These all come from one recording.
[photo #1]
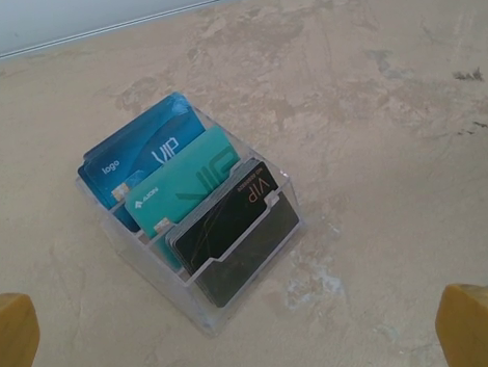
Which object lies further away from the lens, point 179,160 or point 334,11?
Point 334,11

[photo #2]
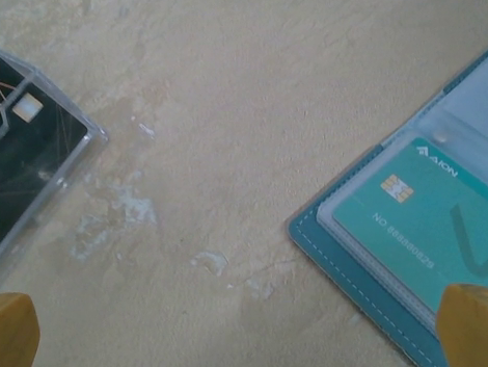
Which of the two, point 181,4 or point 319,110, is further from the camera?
Point 181,4

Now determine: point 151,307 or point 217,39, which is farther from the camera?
Point 217,39

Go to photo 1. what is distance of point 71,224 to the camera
31.3 cm

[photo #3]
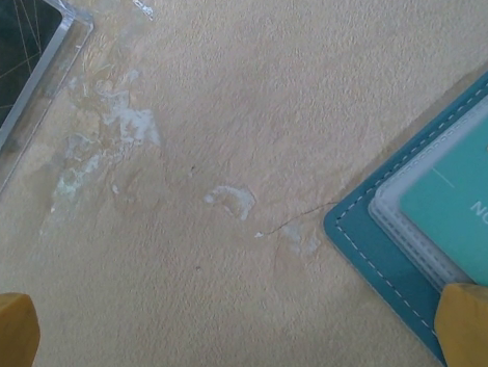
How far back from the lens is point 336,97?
11.7 cm

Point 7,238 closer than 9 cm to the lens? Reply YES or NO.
NO

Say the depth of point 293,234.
11.4 cm

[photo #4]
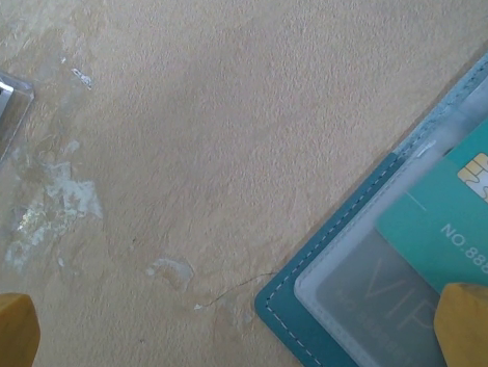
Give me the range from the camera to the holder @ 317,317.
10.8 cm

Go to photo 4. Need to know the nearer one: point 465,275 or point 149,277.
Point 465,275

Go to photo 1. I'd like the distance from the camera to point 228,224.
26.1 cm

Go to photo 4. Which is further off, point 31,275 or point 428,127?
Point 31,275

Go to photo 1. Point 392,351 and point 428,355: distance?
2.1 cm

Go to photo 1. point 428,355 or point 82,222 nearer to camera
Point 428,355

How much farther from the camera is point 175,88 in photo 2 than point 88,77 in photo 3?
7.4 cm

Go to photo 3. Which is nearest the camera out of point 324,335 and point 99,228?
Point 324,335

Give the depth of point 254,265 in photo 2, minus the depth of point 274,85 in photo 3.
4.6 cm

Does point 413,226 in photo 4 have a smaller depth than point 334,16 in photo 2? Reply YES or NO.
YES

